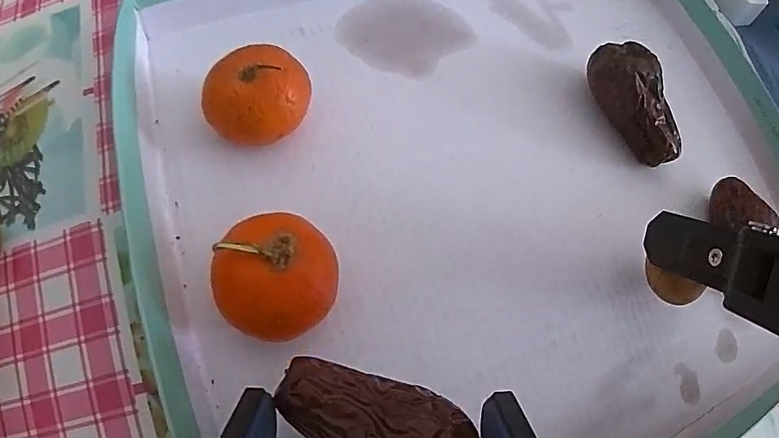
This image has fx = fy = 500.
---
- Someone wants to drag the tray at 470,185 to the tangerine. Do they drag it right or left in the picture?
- left
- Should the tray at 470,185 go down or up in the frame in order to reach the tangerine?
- down
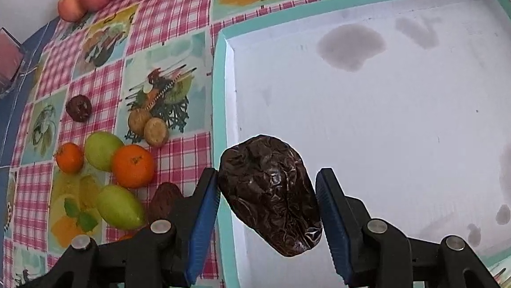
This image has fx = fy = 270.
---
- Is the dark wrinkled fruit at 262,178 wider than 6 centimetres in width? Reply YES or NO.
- NO
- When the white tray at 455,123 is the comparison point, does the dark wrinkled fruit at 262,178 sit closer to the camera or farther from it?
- closer
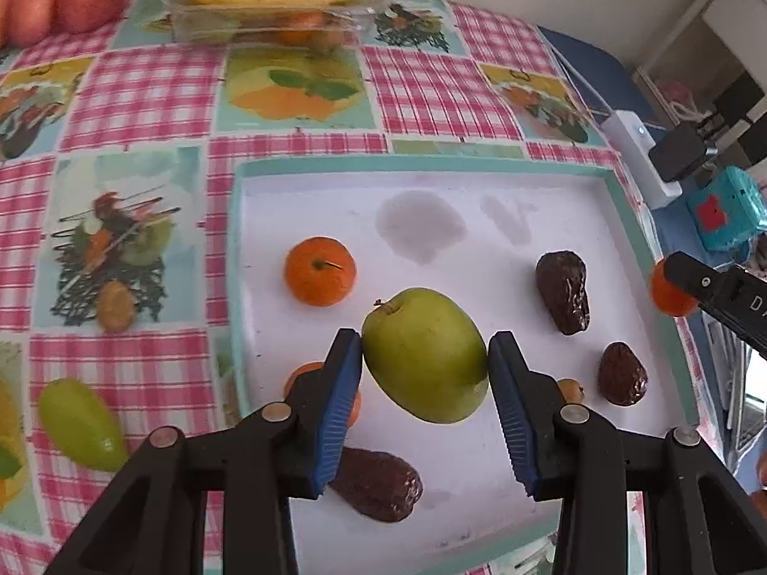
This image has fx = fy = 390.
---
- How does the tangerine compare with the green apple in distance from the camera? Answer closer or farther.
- farther
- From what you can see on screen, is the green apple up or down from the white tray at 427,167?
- down
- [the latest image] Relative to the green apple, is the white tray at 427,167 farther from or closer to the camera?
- farther
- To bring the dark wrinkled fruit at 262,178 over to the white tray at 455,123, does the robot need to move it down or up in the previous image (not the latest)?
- up
